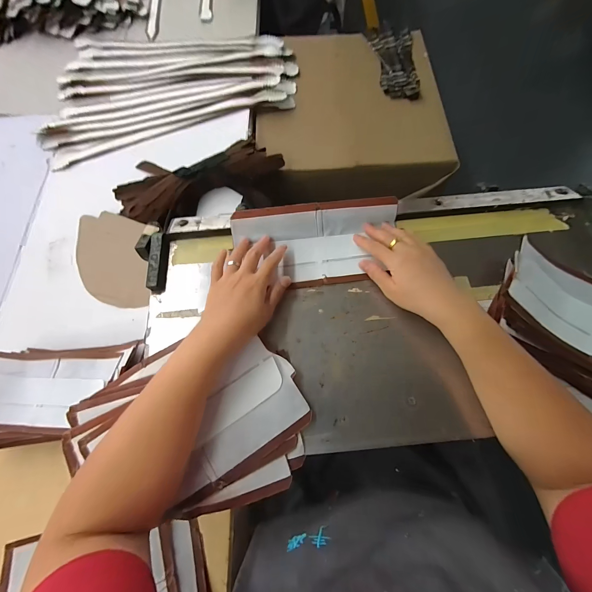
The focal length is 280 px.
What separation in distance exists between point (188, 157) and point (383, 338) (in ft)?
1.894

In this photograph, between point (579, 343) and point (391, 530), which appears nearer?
point (391, 530)

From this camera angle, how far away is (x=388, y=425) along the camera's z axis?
0.310 metres

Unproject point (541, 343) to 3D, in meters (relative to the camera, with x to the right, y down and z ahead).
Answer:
(0.270, 0.053, 0.309)

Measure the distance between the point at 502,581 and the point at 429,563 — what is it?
43 mm

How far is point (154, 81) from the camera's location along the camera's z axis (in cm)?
70.0

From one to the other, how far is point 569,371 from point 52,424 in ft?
2.138

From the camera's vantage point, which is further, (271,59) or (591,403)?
(271,59)

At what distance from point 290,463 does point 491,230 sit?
15.93 inches

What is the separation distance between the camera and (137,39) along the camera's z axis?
0.775 meters

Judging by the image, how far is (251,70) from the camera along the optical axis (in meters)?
0.687

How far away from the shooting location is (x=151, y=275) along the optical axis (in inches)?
14.48

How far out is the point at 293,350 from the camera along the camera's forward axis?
34.1 centimetres

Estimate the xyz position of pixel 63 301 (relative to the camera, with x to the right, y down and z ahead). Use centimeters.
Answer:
(-44.5, 1.1, 53.6)

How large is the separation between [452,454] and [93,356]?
566 millimetres

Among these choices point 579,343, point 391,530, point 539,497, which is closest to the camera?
point 391,530

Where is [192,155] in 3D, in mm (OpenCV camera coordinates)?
(-233, -315, 629)

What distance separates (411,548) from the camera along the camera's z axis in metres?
0.197

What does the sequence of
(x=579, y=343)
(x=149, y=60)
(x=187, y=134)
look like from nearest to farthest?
(x=579, y=343) → (x=187, y=134) → (x=149, y=60)

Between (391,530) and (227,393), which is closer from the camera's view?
(391,530)

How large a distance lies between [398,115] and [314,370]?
25.65 inches

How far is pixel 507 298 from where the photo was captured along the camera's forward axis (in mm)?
308

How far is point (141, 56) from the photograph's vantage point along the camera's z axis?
744 millimetres
